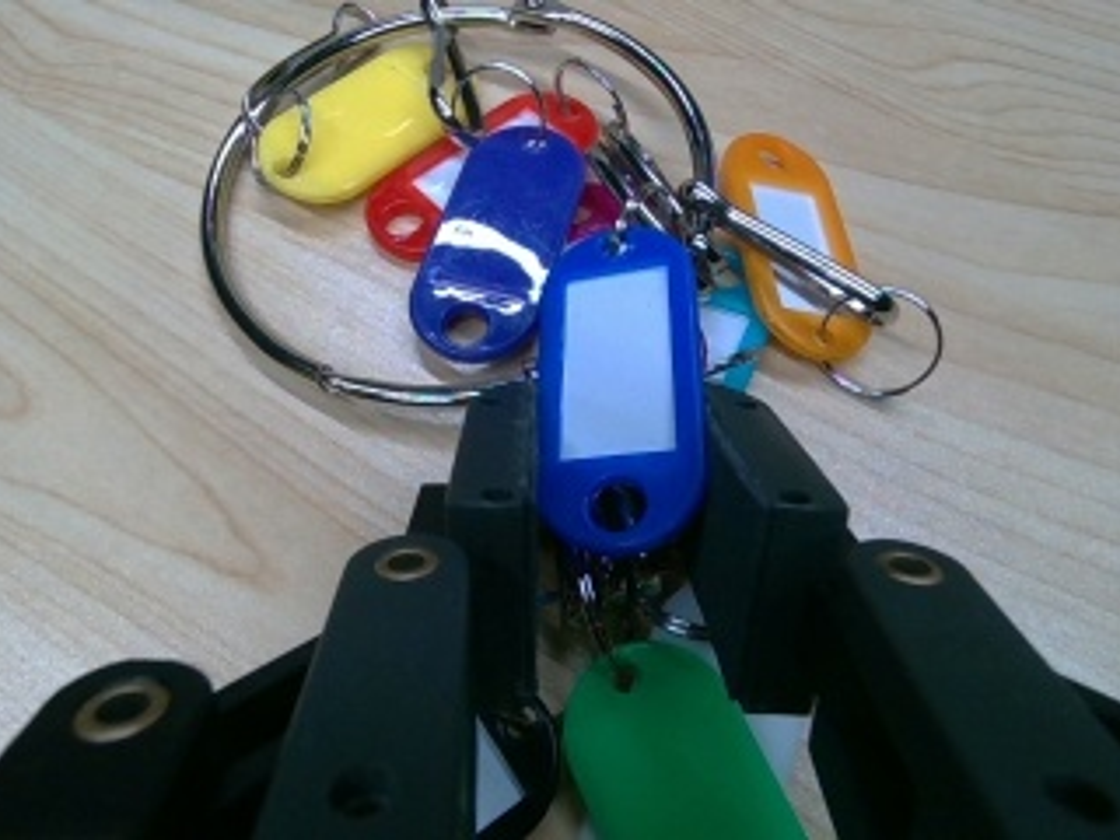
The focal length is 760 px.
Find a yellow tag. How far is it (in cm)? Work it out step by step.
Pixel: (372, 117)
Opposite edges: (271, 182), (424, 90)
Span in the image = sqrt((424 - 271)^2 + (182 - 90)^2) = 179 px
Real span ≈ 3.2 cm
Depth = focal length * real span / span in the image = 760 * 3.2 / 179 = 13.6 cm
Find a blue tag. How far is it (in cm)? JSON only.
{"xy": [516, 194], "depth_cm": 12.6}
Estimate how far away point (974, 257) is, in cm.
13.6
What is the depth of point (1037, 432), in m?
0.12
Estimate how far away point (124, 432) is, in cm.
11.7
